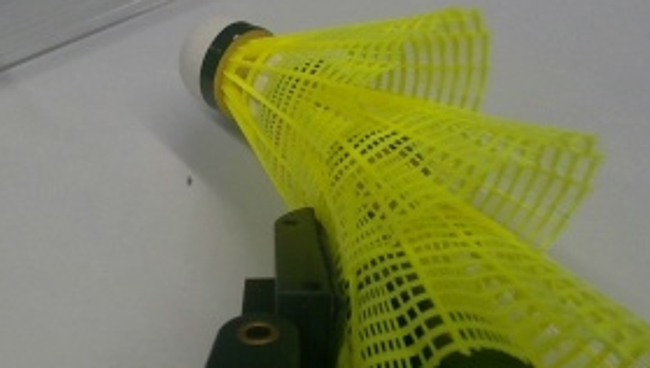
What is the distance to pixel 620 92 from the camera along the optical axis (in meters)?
0.19

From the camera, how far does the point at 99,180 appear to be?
0.483 feet

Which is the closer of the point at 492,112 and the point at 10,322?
the point at 10,322

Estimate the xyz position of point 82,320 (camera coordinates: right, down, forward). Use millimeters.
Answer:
(-60, 34, 120)

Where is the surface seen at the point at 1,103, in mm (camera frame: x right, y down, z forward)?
(-110, -27, 165)

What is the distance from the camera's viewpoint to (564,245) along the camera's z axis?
139 millimetres

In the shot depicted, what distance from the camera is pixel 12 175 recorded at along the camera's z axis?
14.7cm

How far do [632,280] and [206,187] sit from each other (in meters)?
0.12

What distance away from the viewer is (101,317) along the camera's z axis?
120 mm

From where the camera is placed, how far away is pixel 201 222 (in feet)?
0.46

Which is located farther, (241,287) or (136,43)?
(136,43)

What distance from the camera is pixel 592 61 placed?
0.641 feet

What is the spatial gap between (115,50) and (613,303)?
0.585ft

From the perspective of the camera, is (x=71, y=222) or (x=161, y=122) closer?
(x=71, y=222)

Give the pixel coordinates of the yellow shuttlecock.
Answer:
[399,194]

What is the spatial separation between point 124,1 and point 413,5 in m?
0.12

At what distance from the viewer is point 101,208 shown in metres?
0.14

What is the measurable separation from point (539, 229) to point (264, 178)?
7.6cm
